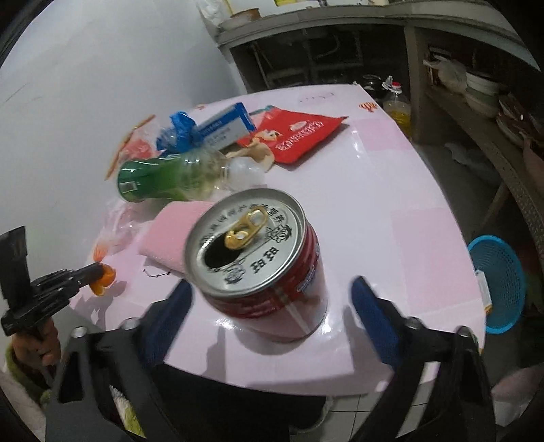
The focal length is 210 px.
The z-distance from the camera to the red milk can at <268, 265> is 8.1 centimetres.
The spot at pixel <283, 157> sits 27.0 centimetres from the camera.
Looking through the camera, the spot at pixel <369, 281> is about 14.3 centimetres away.
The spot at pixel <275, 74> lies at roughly 131.4 centimetres from the camera.
